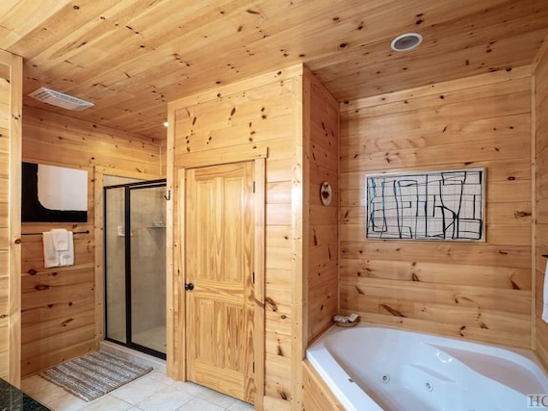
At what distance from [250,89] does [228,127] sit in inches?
14.1

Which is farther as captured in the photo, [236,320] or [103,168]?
[103,168]

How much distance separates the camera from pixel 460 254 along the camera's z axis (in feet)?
7.50

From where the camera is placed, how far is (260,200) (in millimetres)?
2275

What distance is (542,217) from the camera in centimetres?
190

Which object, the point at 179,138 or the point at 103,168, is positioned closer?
the point at 179,138

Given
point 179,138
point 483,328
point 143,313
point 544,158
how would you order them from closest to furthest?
point 544,158
point 483,328
point 179,138
point 143,313

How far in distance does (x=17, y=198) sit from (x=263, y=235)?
171 centimetres

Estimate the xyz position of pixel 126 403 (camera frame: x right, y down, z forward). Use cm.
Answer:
(-117, 158, 237)

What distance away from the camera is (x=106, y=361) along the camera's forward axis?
3063 millimetres

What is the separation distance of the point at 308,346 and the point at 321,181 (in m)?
1.27

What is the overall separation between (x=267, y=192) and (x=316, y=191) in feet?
1.29

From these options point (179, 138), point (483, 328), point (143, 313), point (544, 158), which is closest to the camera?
point (544, 158)

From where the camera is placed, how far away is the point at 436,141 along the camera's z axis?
2371 millimetres

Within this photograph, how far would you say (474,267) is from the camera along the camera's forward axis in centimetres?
224

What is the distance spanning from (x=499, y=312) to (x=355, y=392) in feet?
4.56

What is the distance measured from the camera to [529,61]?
2.01m

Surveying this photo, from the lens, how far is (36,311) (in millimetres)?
2888

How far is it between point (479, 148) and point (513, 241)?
74 cm

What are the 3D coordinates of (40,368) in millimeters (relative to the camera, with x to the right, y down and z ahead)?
(-2251, 1573, 2896)

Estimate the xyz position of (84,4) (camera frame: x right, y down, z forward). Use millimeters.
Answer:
(-994, -1057, 1564)

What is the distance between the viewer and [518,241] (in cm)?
211
